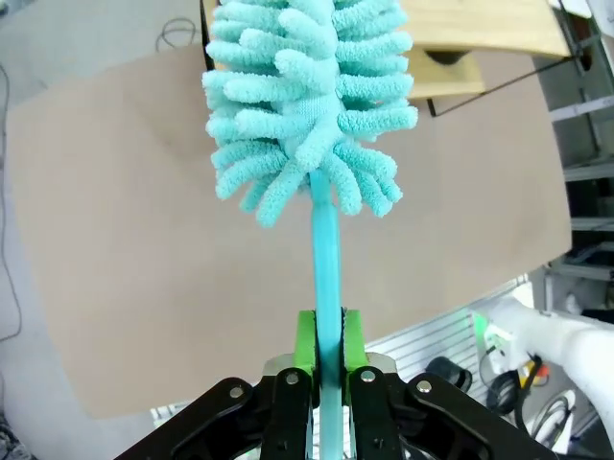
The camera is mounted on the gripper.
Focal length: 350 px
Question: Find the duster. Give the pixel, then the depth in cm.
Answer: <307, 105>, 11 cm

